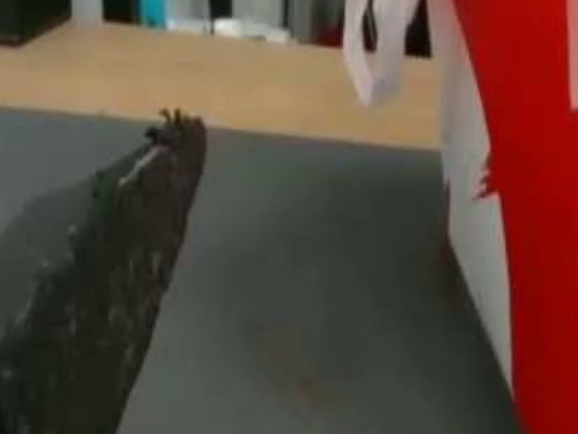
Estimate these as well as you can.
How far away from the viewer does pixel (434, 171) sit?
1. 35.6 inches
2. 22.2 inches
2
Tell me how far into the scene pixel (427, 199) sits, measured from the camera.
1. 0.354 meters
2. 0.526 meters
2
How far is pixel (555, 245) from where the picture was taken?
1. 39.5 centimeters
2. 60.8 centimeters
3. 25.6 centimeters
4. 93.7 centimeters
3
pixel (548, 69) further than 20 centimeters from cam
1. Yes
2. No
1
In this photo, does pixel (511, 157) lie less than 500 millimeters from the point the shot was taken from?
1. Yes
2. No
1
